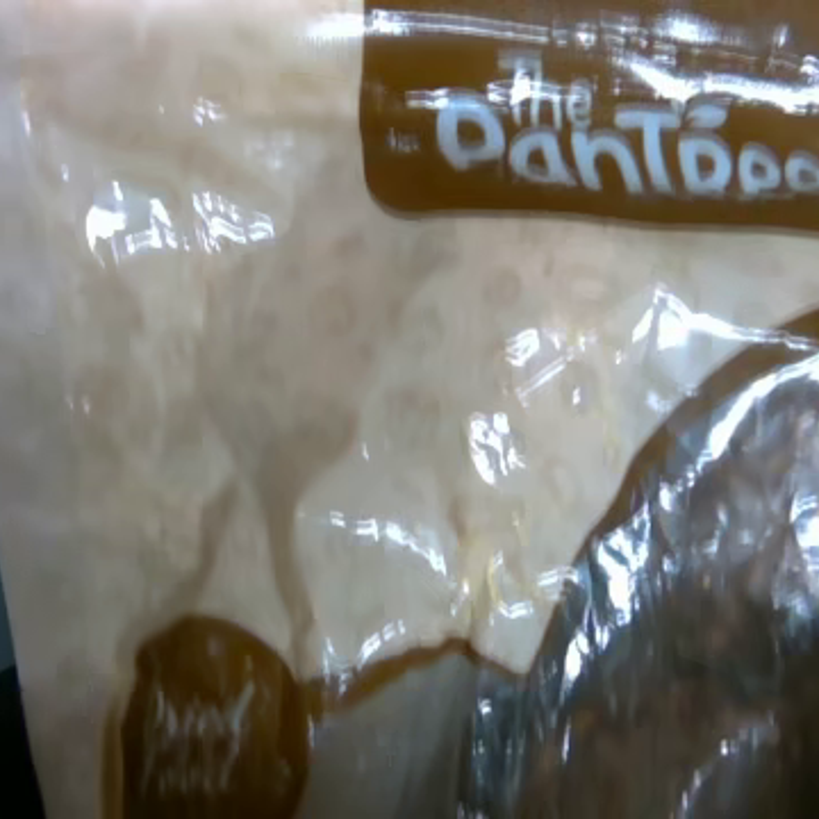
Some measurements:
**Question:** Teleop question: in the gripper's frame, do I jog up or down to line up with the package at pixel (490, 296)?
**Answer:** up

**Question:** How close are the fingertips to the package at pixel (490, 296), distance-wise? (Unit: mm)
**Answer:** 48 mm

